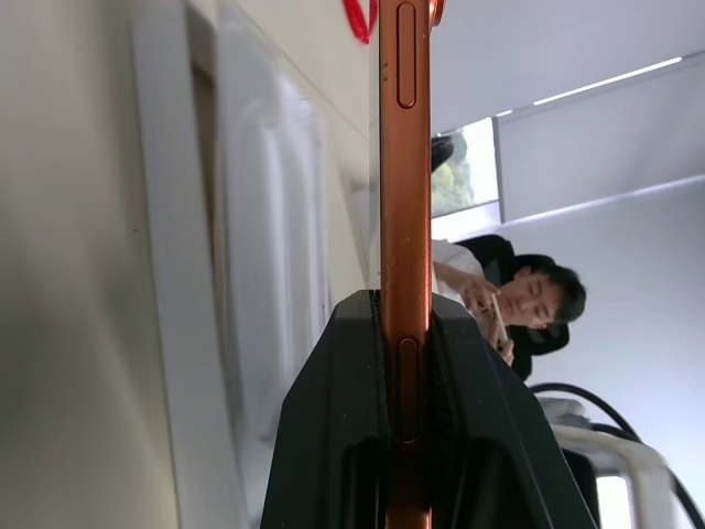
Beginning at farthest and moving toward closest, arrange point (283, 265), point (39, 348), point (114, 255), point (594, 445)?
1. point (283, 265)
2. point (594, 445)
3. point (114, 255)
4. point (39, 348)

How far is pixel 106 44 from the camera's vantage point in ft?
0.430

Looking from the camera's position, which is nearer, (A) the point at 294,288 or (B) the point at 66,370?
(B) the point at 66,370

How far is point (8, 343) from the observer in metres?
0.087

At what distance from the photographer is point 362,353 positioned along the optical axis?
68 mm

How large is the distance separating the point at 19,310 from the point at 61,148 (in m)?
0.043

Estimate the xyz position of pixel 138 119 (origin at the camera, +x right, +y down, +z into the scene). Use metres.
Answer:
(-0.069, -0.047, 0.137)

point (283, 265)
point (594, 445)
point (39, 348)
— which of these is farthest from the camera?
point (283, 265)

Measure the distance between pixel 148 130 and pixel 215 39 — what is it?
0.248ft

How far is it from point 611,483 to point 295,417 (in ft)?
0.469

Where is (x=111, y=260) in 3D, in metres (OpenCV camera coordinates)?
(-0.065, -0.001, 0.116)

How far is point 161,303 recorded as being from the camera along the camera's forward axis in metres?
0.130

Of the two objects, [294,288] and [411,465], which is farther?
[294,288]

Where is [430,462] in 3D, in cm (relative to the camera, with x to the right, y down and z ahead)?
(1.3, 3.3, 7.2)

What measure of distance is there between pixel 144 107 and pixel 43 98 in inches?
1.46

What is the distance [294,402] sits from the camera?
0.204 ft

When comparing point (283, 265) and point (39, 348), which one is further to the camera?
point (283, 265)

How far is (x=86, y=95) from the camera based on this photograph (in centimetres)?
12.0

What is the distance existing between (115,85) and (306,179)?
142 mm

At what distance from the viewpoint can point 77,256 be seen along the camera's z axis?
106mm

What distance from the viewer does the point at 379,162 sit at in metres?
0.079

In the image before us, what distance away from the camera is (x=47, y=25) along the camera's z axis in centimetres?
11.2

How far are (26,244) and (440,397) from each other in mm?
94
